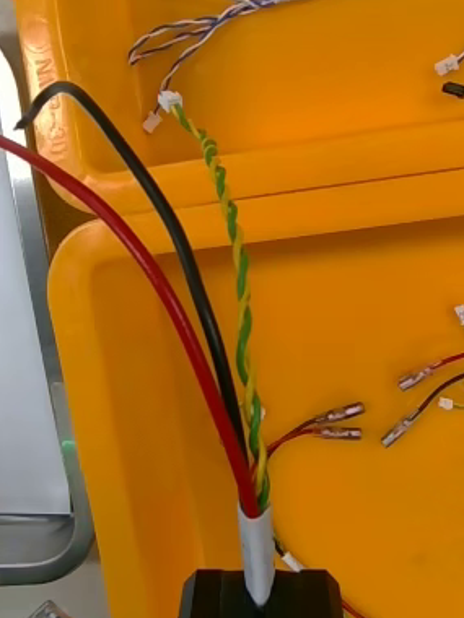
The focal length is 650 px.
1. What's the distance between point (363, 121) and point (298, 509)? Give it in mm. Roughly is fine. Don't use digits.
one hundred eighty-one millimetres
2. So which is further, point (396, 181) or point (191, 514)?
point (191, 514)
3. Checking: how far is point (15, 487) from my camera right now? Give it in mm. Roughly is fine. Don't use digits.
three hundred thirty-one millimetres
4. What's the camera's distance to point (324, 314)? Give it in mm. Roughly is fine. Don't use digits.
two hundred eighty-six millimetres
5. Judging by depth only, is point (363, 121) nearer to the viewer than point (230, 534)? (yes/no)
yes
